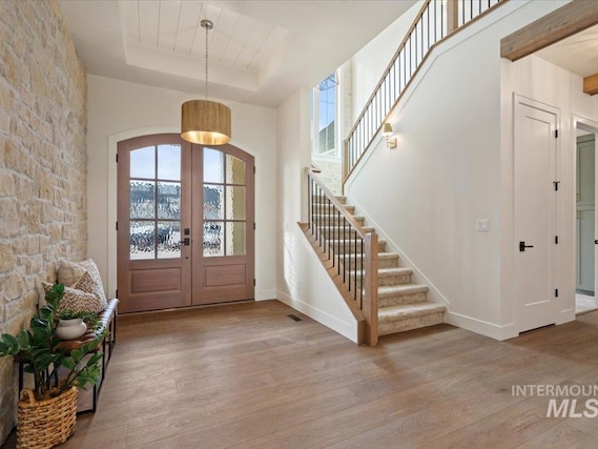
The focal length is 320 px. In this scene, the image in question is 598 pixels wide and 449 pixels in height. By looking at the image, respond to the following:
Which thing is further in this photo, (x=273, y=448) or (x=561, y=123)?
(x=561, y=123)

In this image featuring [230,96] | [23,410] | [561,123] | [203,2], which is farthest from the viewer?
[230,96]

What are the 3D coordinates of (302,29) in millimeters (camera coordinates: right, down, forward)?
(34, -1969, 3215)

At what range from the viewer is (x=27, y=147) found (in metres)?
2.16

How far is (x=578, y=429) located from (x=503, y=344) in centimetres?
133

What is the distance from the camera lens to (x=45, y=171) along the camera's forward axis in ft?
8.22

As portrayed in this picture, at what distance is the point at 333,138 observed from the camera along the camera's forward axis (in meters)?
7.39

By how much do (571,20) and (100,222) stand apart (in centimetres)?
542

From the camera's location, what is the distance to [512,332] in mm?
3282

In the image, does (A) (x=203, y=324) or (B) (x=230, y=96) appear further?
(B) (x=230, y=96)

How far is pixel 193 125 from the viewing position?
3008mm

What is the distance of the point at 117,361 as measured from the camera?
284 cm

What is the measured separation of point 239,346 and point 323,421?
1.44 m

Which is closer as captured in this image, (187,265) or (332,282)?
(332,282)

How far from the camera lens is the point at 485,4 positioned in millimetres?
4000

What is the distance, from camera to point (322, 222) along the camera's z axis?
4.75 meters

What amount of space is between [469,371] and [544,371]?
611 millimetres

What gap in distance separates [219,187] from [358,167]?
235 cm

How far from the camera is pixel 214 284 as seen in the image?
484cm

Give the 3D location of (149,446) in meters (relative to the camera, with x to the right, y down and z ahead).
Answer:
(-0.81, 1.21, 1.75)

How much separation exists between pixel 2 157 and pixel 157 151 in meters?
2.84

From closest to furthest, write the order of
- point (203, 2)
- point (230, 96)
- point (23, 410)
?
point (23, 410), point (203, 2), point (230, 96)

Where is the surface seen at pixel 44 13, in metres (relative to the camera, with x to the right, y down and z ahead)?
(-1.95, -1.62, 2.47)
